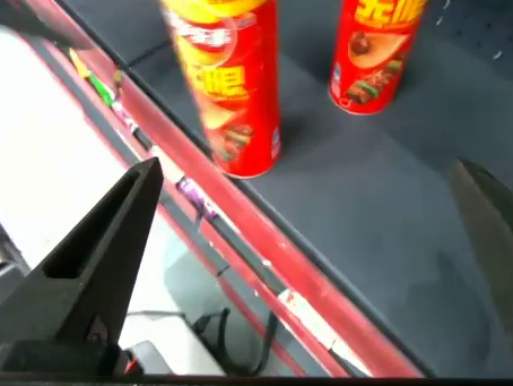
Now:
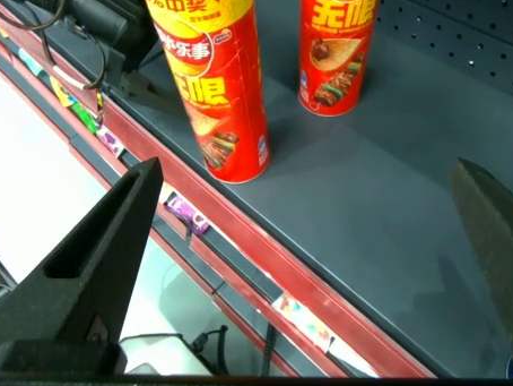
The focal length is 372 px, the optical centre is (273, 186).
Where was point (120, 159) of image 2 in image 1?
[134, 134]
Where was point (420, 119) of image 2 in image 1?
[458, 126]
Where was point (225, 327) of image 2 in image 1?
[227, 311]
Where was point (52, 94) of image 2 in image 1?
[70, 62]
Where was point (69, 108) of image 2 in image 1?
[86, 78]
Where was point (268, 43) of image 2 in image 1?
[299, 29]
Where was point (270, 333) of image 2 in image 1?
[272, 320]
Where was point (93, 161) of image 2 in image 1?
[106, 132]
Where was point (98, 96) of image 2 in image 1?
[117, 73]
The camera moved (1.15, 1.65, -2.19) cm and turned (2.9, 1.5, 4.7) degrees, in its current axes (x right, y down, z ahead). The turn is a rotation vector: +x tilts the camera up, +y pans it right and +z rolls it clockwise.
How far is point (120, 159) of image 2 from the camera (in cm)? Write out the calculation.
In image 1: (134, 134)
Lens distortion: small
Corrected for the turn = (134, 134) rotated by (-2.9, -1.5, -4.7) degrees = (120, 165)
Shift in y = 165 - 159 = 6 px, too small to triangulate
Estimated depth ≈ 91.6 cm
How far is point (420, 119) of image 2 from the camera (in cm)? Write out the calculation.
In image 1: (458, 126)
Lens distortion: small
Corrected for the turn = (458, 126) rotated by (-2.9, -1.5, -4.7) degrees = (440, 132)
Shift in x = 440 - 420 = 20 px
Pixels from centre = 440 - 273 = 167 px
Depth = (focal length * move right - pixels from centre * move ahead) / shift = (372 * 1.15 - 167 * (-2.19)) / 20 = (427.8 - (-365.73)) / 20 = 793.53 / 20 = 39.7 cm
